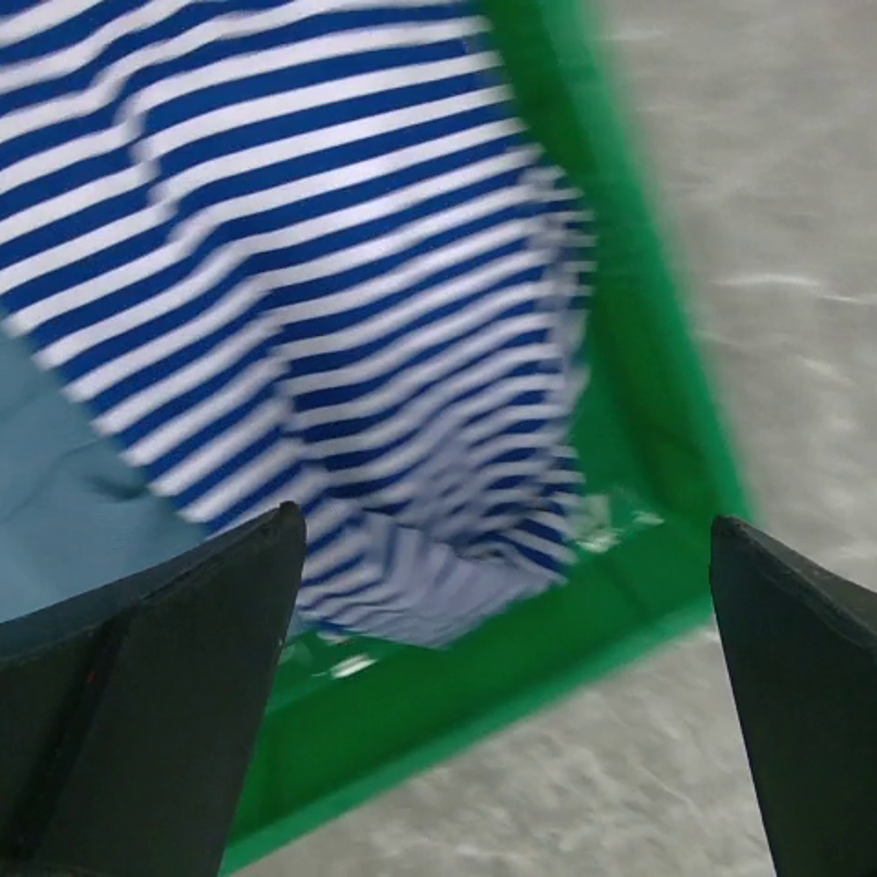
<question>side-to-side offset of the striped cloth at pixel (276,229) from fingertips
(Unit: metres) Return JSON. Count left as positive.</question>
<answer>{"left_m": 0.062}</answer>
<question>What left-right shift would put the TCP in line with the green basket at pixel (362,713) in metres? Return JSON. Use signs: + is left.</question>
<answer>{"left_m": 0.059}</answer>
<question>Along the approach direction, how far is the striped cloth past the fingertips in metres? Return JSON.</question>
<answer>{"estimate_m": 0.080}</answer>
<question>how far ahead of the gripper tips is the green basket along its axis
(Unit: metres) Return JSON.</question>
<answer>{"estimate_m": 0.011}</answer>
